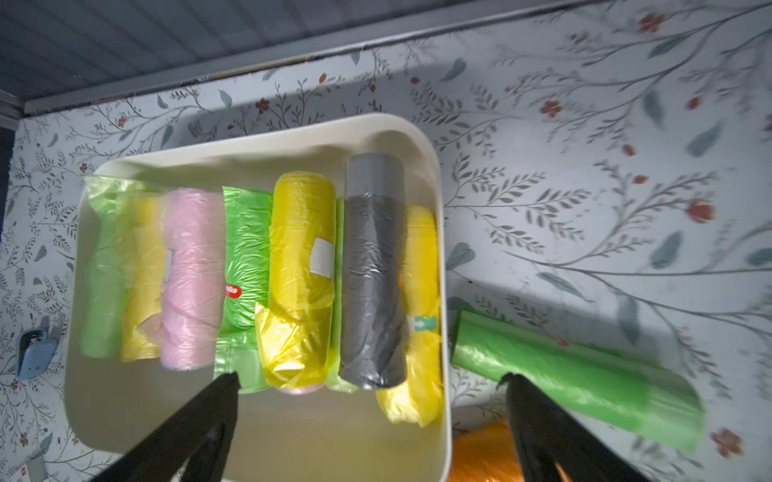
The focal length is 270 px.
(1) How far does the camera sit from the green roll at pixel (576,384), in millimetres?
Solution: 184 mm
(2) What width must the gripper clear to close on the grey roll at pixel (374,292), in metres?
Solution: 0.040 m
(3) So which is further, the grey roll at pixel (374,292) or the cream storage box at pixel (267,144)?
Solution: the cream storage box
